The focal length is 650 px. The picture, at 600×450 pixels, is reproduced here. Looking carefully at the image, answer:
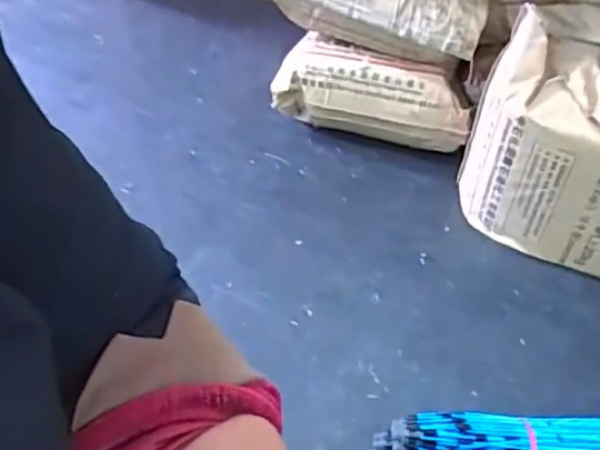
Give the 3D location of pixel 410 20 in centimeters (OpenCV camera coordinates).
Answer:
(25.2, -45.8, 151.0)

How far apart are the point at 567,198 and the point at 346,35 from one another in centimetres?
68.7

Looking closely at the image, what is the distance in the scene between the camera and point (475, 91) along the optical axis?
5.391 ft

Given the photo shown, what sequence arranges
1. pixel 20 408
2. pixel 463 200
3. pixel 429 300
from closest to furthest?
pixel 20 408 → pixel 429 300 → pixel 463 200

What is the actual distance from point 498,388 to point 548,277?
33.7 centimetres

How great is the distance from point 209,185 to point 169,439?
1539 millimetres

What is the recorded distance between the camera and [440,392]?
3.922 ft

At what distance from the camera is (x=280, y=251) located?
152.2 cm

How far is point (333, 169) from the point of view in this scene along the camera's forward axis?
1.725 metres

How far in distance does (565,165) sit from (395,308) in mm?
447

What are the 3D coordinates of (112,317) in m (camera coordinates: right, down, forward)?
(-0.070, 0.035, 0.247)

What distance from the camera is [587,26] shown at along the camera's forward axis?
4.866ft

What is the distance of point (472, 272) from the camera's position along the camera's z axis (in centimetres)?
145.3

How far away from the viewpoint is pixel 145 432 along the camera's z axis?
0.757 ft

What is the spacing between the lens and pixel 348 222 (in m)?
1.560

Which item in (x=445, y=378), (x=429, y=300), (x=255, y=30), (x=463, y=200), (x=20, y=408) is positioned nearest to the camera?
(x=20, y=408)

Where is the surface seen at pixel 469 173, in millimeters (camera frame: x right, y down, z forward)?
(408, -121, 1566)

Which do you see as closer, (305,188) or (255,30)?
(305,188)

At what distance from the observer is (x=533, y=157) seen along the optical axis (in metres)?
1.308

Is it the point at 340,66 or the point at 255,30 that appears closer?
the point at 340,66

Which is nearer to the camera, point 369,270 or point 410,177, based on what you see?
point 369,270

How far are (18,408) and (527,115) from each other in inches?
48.48

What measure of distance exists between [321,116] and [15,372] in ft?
5.531
